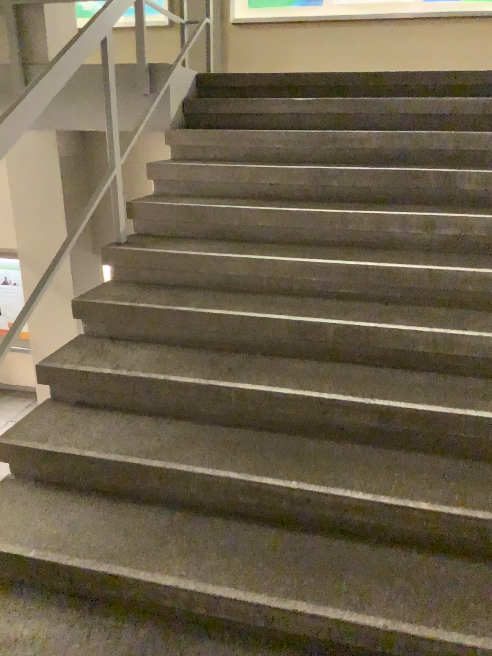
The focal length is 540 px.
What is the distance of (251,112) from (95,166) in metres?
1.13

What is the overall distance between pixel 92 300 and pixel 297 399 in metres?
0.97

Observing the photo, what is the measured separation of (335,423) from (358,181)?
4.45 feet

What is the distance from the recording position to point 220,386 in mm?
1878

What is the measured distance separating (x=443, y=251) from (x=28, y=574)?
6.43ft

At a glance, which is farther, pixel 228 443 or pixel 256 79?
pixel 256 79

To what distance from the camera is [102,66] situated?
2.12 metres

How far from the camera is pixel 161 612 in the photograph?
5.14 ft

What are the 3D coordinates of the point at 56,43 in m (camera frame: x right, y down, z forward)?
(-1.10, -1.62, 3.15)

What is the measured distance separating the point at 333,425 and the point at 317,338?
14.1 inches

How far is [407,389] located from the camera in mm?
1876

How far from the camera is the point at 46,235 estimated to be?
3467 millimetres

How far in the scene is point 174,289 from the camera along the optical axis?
2.38 meters

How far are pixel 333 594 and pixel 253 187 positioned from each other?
1917mm

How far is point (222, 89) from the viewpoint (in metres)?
3.33

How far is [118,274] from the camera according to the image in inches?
97.4

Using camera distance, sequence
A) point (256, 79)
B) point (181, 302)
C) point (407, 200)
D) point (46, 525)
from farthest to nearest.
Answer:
1. point (256, 79)
2. point (407, 200)
3. point (181, 302)
4. point (46, 525)

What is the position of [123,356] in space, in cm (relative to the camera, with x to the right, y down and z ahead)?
(-48, 14, 213)

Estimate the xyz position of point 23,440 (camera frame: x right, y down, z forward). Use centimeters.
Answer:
(-75, 41, 183)

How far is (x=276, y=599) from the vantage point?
1424mm

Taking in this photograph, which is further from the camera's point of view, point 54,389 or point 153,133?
point 153,133

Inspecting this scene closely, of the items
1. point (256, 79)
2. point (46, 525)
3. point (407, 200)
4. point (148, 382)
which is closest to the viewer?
point (46, 525)

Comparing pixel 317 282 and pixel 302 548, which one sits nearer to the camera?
pixel 302 548
